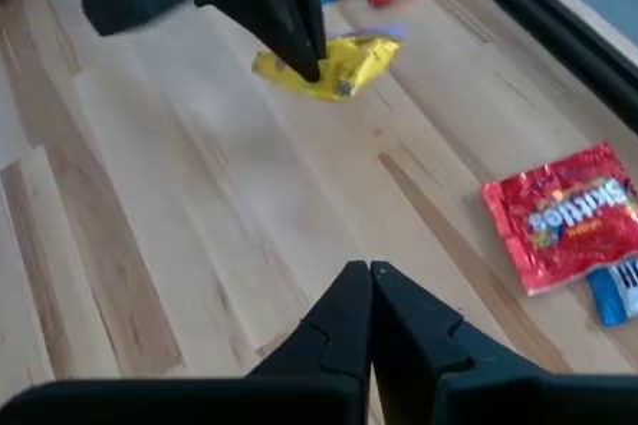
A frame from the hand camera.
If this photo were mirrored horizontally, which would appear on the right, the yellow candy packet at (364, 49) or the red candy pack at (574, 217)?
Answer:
the yellow candy packet
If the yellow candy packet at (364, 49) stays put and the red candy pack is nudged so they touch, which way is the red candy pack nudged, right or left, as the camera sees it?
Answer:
left
